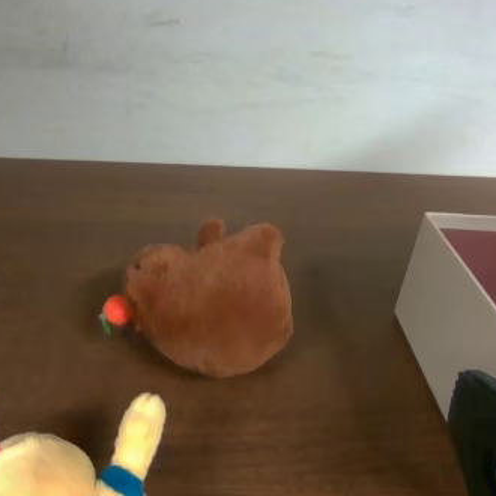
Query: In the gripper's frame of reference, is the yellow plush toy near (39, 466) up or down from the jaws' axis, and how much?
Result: 103 millimetres down
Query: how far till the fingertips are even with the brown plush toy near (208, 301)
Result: 176 millimetres
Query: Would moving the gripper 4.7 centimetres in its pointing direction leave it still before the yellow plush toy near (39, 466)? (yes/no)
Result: Yes
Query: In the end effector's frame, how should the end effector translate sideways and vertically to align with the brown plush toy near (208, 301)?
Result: 9 millimetres left and 100 millimetres down
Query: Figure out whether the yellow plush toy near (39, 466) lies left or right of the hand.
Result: Left
